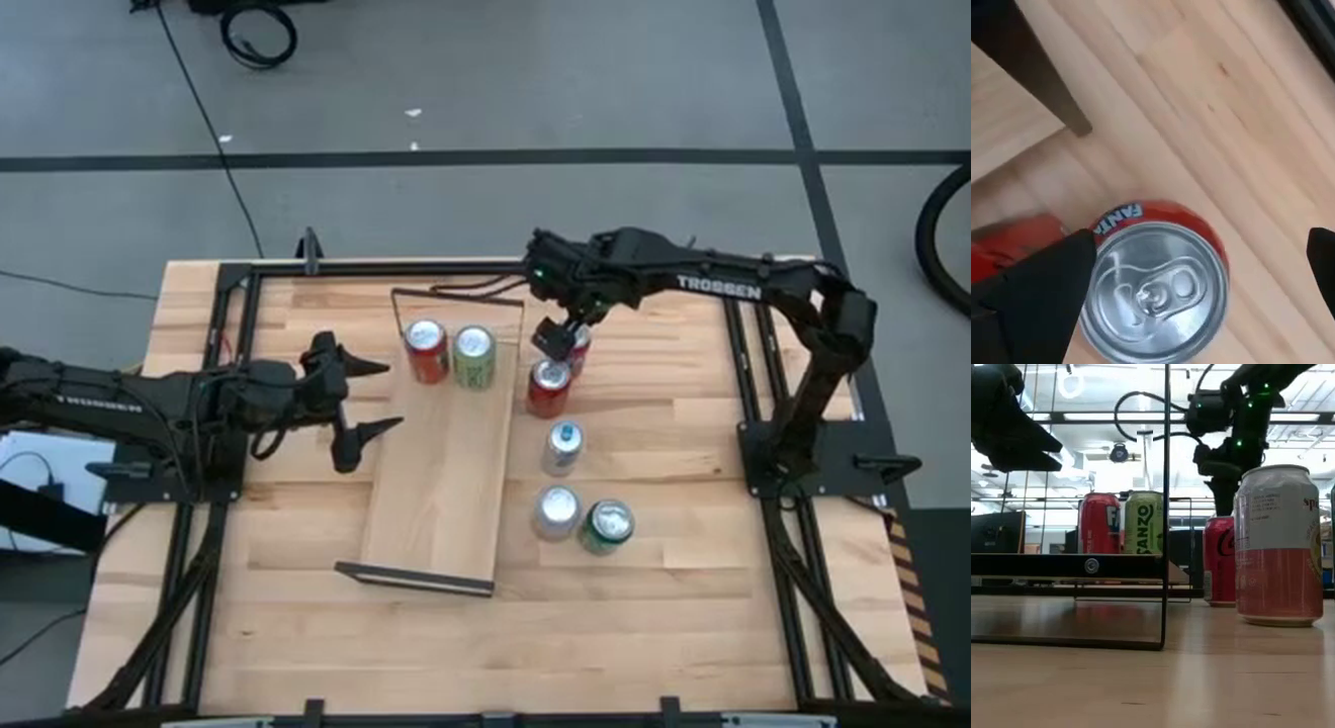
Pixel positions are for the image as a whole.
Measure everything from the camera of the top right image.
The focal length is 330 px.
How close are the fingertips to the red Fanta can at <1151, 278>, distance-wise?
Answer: About 24 mm straight-line.
